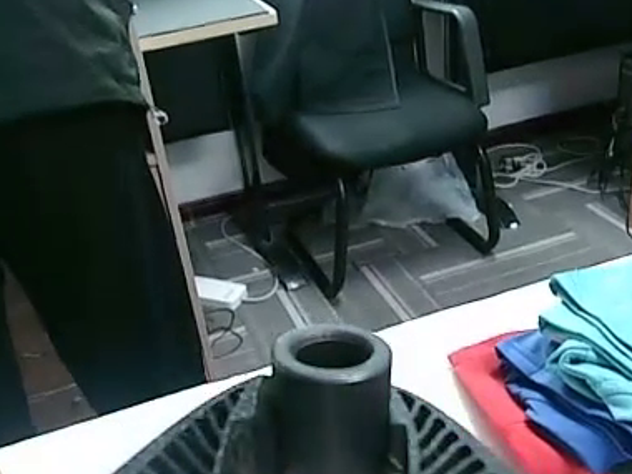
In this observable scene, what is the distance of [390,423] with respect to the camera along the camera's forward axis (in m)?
0.129

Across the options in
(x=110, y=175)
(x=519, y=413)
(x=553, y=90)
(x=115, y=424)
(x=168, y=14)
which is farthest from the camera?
(x=553, y=90)

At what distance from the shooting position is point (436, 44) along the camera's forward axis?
6.227 ft

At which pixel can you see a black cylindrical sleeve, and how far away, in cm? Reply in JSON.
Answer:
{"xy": [331, 459], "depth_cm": 12.6}

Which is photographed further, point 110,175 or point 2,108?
point 110,175

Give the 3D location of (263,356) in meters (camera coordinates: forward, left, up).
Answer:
(1.571, 0.111, -0.253)

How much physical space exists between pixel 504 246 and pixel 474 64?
44.0 cm

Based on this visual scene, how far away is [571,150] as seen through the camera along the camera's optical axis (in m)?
2.207

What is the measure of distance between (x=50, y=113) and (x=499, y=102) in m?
1.659

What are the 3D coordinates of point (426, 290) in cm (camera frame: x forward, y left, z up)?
(170.2, -25.4, -12.2)

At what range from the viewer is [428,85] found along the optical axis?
5.950 feet

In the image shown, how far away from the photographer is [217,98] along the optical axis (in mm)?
1865

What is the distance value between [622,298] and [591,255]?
53.12 inches

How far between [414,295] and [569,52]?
3.058 feet

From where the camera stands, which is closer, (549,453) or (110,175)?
(549,453)

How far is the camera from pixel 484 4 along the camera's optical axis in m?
1.999

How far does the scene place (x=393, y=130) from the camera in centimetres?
162.4

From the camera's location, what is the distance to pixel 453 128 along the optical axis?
1.646 meters
